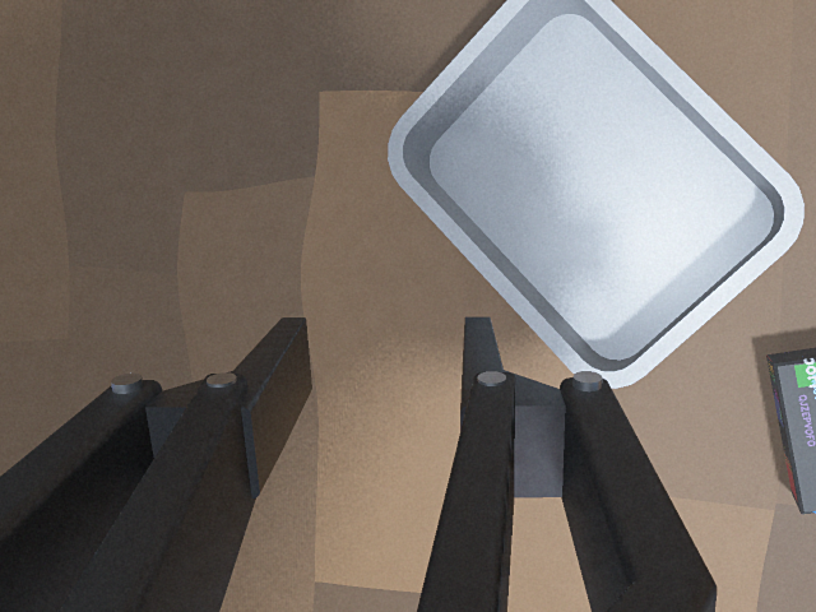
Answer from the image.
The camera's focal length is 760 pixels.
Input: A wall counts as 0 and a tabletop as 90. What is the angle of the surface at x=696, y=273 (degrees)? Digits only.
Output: 90
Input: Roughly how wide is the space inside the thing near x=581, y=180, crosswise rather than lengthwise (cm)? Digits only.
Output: 6.6
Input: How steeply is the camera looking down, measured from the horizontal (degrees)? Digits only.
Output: 69
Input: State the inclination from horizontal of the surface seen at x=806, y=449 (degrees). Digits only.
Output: 0
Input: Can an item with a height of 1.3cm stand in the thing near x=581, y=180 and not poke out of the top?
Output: yes
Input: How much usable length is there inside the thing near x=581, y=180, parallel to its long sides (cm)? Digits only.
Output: 9.0
